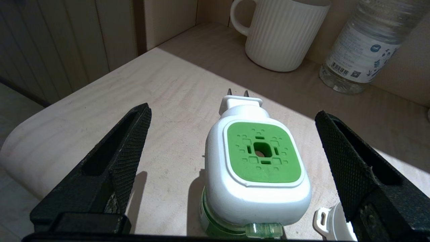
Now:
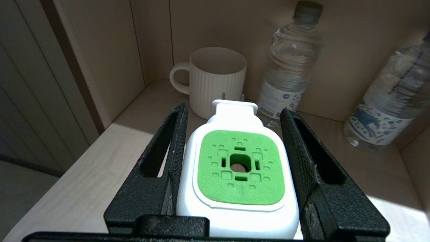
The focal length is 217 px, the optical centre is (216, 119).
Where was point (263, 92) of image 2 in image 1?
[343, 43]
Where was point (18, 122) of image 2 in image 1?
[53, 60]
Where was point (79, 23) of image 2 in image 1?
out of view
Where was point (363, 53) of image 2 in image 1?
out of view
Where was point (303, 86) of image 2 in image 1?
[402, 39]
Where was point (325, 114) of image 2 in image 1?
[404, 93]
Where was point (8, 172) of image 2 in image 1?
[34, 111]
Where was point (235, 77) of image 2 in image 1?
[316, 13]
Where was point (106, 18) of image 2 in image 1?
out of view
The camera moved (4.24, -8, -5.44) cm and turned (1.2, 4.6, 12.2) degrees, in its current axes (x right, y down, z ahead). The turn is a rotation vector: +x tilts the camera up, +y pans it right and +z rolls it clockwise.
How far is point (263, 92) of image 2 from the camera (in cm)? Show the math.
Same point in image 1: (343, 43)
Lens distortion: small
With the camera's turn undone = (343, 43) rotated by (-1.2, -4.6, -12.2) degrees = (303, 29)
Shift in y = 29 - 92 = -63 px
Pixels from centre = 29 - 119 = -90 px
Depth = (focal length * move down - pixels from centre * move ahead) / shift = (217 * (-8) - (-90) * (-5.44)) / (-63) = (-1736 - 489.6) / (-63) = -2225.6 / (-63) = 35.3 cm
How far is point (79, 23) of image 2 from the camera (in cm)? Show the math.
Same point in image 1: out of view, so can't triangulate
Estimated depth: about 25.1 cm
